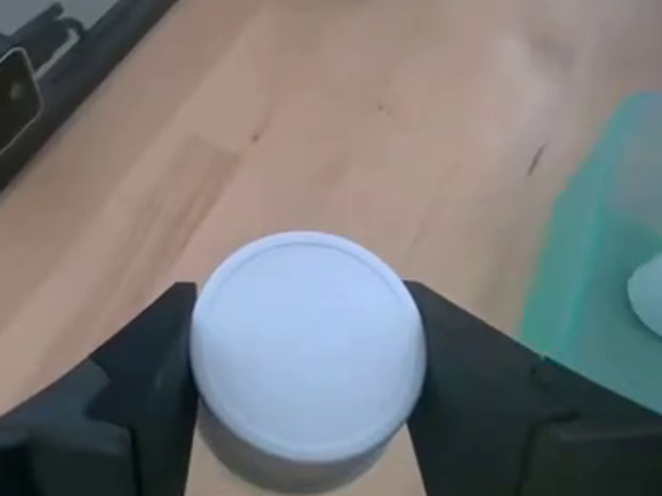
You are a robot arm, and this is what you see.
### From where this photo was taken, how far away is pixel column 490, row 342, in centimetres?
8.7 centimetres

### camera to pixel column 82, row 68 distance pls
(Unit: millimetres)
298 millimetres

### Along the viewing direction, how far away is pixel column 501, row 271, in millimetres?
298 millimetres

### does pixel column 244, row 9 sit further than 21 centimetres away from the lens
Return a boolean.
true

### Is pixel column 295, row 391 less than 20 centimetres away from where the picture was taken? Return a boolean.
true

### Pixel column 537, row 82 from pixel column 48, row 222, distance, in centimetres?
28.8 centimetres

